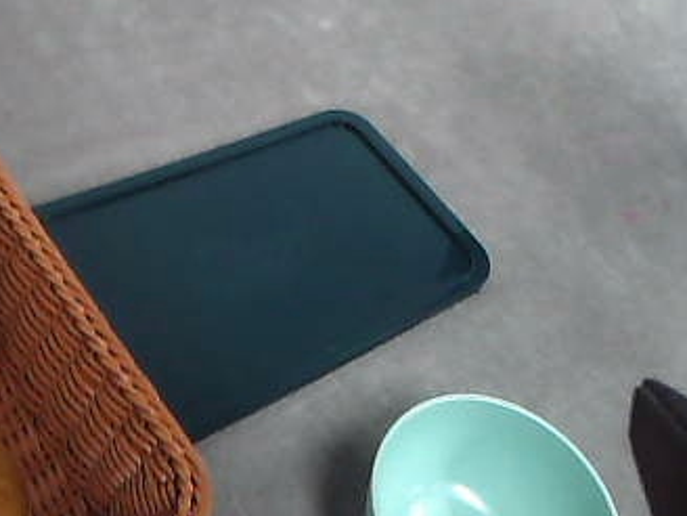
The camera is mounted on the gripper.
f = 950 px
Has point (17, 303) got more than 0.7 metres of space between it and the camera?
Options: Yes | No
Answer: No
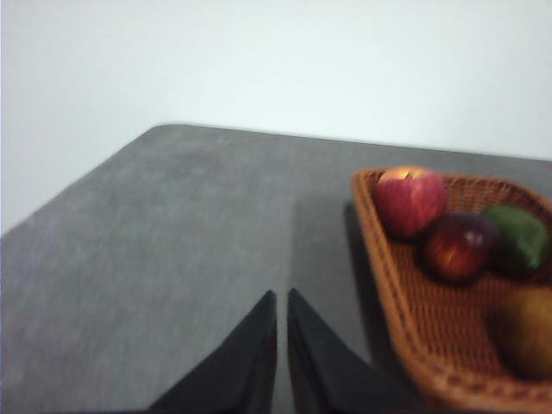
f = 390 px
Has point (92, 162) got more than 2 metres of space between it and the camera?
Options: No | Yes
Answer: No
